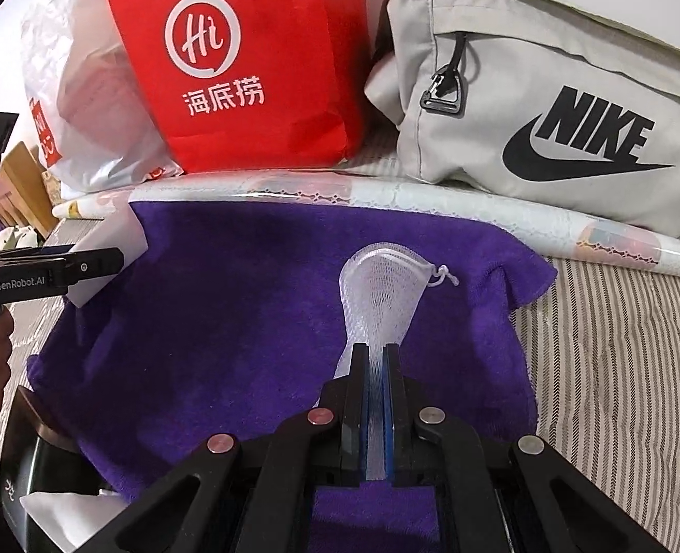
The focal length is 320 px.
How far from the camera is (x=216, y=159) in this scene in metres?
0.31

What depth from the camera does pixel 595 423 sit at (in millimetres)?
131

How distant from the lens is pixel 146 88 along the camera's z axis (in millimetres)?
253

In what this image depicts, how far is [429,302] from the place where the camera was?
18.3 centimetres

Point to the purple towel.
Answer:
(244, 313)

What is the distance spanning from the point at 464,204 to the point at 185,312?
0.706 ft

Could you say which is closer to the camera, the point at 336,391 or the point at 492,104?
the point at 336,391

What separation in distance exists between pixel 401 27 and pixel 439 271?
18.7 centimetres

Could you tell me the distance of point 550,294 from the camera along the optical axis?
7.34 inches

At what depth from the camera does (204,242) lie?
251mm

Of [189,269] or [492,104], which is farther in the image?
[189,269]

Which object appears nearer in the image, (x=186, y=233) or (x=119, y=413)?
(x=119, y=413)

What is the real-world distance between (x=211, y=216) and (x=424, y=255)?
0.17m

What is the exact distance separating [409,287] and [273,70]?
0.21 metres

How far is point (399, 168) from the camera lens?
0.28 metres

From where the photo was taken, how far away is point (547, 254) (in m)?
0.19

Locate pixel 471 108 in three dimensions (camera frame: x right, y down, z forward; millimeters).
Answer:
(87, -115, 182)

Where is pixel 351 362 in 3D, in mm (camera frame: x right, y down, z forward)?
(4, 29, 106)
